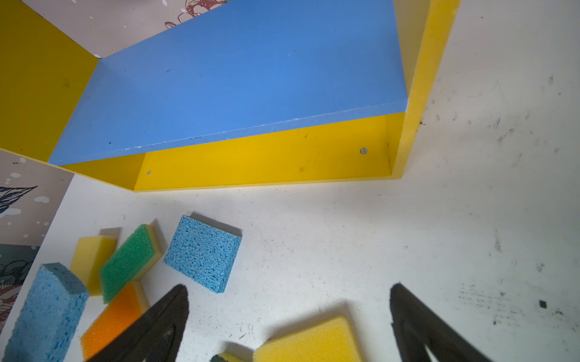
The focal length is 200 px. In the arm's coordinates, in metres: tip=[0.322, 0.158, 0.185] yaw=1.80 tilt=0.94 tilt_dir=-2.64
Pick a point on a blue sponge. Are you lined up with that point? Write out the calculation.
Blue sponge: pixel (202, 252)
Going straight down, the gripper lands at: (338, 283)
Offset right in the picture ≈ -0.198 m
Offset up in the picture ≈ 0.040 m
Picture right, in the arm's axes = (cos(yaw), sin(yaw)) = (cos(1.80), sin(1.80)) = (-0.227, 0.974)
Picture up, in the arm's axes = (-sin(yaw), cos(yaw)) = (-0.974, -0.227)
Move = offset right * picture right + offset up * picture up = -0.198 * (-0.227, 0.974) + 0.040 * (-0.974, -0.227) = (0.006, -0.202) m
Target = tip + move = (0.322, 0.158) + (0.006, -0.202) = (0.328, -0.044) m
Length of the move = sqrt(0.006^2 + (-0.202)^2) = 0.202 m
Lined up (within 0.02 m)? 0.202 >= 0.02, so no
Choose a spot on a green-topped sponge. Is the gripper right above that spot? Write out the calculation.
Green-topped sponge: pixel (137, 254)
Going straight down, the gripper lands at: (338, 283)
Offset right in the picture ≈ -0.333 m
Offset up in the picture ≈ 0.041 m
Picture right, in the arm's axes = (cos(yaw), sin(yaw)) = (cos(1.80), sin(1.80)) = (-0.227, 0.974)
Picture up, in the arm's axes = (-sin(yaw), cos(yaw)) = (-0.974, -0.227)
Move = offset right * picture right + offset up * picture up = -0.333 * (-0.227, 0.974) + 0.041 * (-0.974, -0.227) = (0.036, -0.334) m
Target = tip + move = (0.322, 0.158) + (0.036, -0.334) = (0.358, -0.176) m
Length of the move = sqrt(0.036^2 + (-0.334)^2) = 0.336 m
Lined up (within 0.02 m)? 0.336 >= 0.02, so no
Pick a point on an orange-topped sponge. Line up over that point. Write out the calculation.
Orange-topped sponge: pixel (127, 306)
Going straight down, the gripper lands at: (338, 283)
Offset right in the picture ≈ -0.329 m
Offset up in the picture ≈ -0.031 m
Picture right, in the arm's axes = (cos(yaw), sin(yaw)) = (cos(1.80), sin(1.80)) = (-0.227, 0.974)
Picture up, in the arm's axes = (-sin(yaw), cos(yaw)) = (-0.974, -0.227)
Move = offset right * picture right + offset up * picture up = -0.329 * (-0.227, 0.974) + (-0.031) * (-0.974, -0.227) = (0.105, -0.313) m
Target = tip + move = (0.322, 0.158) + (0.105, -0.313) = (0.427, -0.155) m
Length of the move = sqrt(0.105^2 + (-0.313)^2) = 0.330 m
Already lined up (within 0.02 m)? 0.330 >= 0.02, so no
